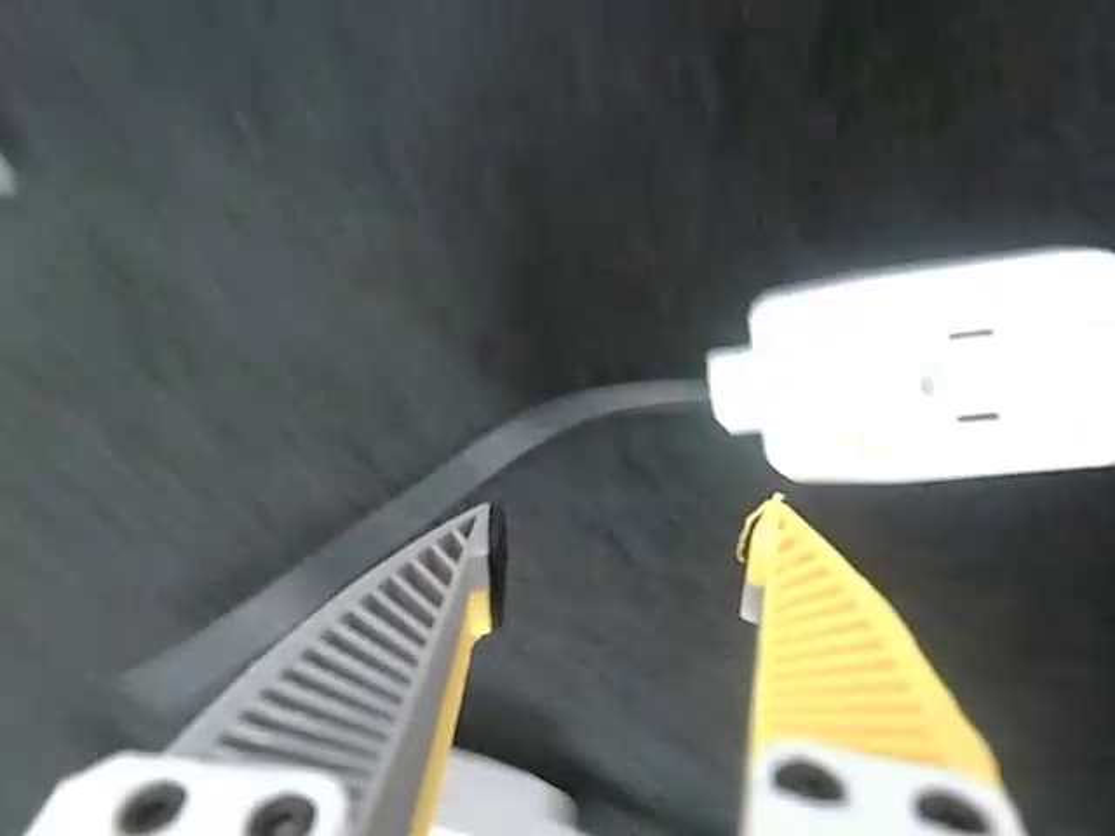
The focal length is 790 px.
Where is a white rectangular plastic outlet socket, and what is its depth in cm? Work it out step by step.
Pixel: (941, 366)
Edge pixels: (906, 267), (924, 481)
Size in the image = √((924 − 906)² + (481 − 267)²) = 215 px
Physical size ≈ 3.3 cm
Depth = focal length × physical size ÷ size in the image = 790 × 3.3 ÷ 215 = 12.1 cm
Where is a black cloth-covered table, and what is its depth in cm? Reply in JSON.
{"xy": [262, 209], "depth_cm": 16.4}
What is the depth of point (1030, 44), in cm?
12.6
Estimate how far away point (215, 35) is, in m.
0.159
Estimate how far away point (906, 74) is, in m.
0.131
